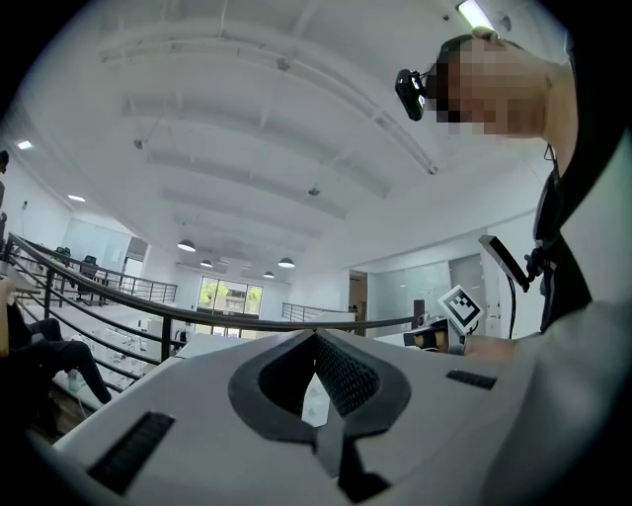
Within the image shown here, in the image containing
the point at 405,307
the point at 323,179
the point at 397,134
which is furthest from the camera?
the point at 405,307

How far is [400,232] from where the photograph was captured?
276.2 centimetres

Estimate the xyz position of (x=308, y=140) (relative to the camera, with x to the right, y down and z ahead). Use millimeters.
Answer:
(-139, -1984, 2242)

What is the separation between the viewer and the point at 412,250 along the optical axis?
252.6 cm

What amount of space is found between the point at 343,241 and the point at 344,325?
3.129 metres

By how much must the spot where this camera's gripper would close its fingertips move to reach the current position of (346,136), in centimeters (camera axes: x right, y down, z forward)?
(48.5, -201.3, 198.3)

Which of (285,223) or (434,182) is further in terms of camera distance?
(285,223)

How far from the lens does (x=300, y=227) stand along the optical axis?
5.042m

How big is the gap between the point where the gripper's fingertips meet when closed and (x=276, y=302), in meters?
6.907

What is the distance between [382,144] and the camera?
6.909 ft

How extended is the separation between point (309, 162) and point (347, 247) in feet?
7.720

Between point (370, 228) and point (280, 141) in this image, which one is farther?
point (370, 228)

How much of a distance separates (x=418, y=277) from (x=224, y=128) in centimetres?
579.0

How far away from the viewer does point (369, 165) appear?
257.9 cm

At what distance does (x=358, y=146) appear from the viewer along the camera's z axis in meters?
2.233

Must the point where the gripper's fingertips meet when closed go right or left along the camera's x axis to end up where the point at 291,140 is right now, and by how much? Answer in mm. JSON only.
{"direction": "left", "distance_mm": 443}

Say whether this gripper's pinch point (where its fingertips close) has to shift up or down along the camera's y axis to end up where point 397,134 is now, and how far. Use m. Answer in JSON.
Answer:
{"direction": "up", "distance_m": 1.843}

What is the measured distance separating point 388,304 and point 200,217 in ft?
22.864

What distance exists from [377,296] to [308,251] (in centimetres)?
309.5

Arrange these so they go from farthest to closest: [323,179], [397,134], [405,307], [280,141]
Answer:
[405,307] > [323,179] > [280,141] > [397,134]

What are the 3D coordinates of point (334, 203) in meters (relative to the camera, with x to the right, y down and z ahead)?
(0.483, -1.397, 3.934)

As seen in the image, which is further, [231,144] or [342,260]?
[342,260]

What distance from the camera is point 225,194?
11.754 ft

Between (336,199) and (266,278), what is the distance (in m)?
4.791

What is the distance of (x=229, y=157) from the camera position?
8.552 ft

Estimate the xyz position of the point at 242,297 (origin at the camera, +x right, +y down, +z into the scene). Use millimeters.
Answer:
(-3249, 1922, 6028)

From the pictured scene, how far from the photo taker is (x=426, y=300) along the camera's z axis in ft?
11.830
